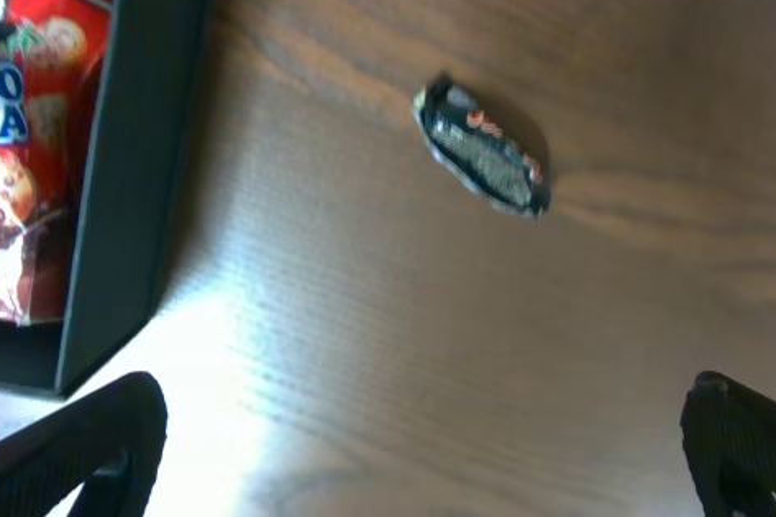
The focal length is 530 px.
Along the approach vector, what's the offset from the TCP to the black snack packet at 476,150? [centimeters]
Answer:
17.3
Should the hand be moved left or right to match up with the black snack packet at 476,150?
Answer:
right
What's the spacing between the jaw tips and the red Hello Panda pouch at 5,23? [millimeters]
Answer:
180
